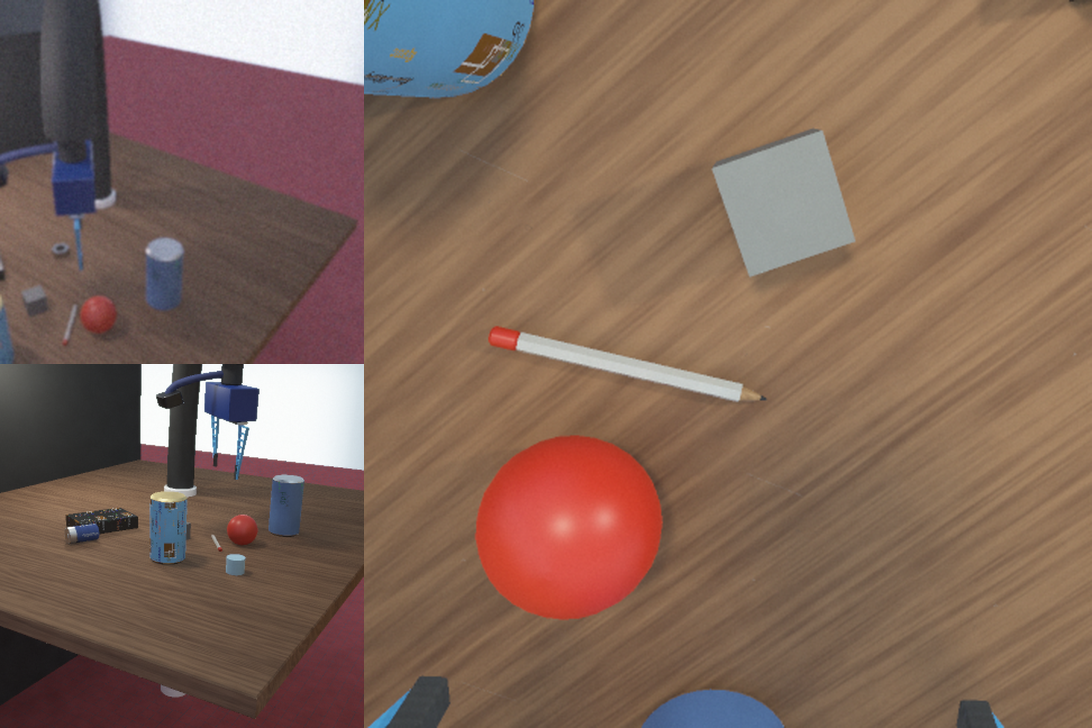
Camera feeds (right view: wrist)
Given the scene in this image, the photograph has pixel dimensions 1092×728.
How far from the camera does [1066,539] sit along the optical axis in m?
0.300

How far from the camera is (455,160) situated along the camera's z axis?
26.2cm

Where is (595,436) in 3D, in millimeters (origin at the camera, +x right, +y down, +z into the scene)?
(-49, 27, 291)

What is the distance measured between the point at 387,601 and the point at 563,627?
70mm

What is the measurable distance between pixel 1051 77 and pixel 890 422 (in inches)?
5.15

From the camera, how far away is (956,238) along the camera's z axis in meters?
0.265

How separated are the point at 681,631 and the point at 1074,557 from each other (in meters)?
0.162

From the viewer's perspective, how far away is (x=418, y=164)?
0.263 meters

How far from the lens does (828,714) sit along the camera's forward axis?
1.079 ft

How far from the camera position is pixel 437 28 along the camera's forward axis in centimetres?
18.2

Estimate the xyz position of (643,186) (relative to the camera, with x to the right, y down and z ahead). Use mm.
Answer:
(-28, -60, 262)

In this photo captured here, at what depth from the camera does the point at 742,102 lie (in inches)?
9.97

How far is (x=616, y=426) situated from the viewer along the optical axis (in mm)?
290

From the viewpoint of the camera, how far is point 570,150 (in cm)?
26.0

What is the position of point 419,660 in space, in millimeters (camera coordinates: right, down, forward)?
(-126, 121, 324)
